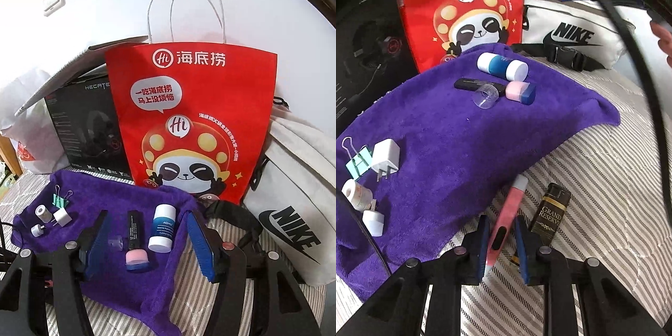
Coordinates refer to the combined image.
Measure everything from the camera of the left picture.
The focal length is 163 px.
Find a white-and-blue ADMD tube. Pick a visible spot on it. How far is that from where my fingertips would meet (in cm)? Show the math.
Where the fingertips would meet: at (151, 216), depth ≈ 12.9 cm
White-and-blue ADMD tube: at (162, 228), depth ≈ 23.6 cm
Ahead = object depth − fingertip depth = 23.6 − 12.9 = 10.7 cm
Right of the fingertips ≈ 1.8 cm
Down from the fingertips ≈ 4.8 cm
Total distance = √(ahead² + right² + down²) = √(10.7² + 1.8² + 4.8²) = 11.9 cm
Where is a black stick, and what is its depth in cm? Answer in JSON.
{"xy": [134, 228], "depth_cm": 26.6}
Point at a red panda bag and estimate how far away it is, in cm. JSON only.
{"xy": [194, 119], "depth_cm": 20.9}
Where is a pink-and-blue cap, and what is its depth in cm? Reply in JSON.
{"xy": [137, 259], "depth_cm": 21.6}
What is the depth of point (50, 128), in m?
0.356
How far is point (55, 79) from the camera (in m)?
0.172
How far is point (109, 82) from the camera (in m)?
0.228
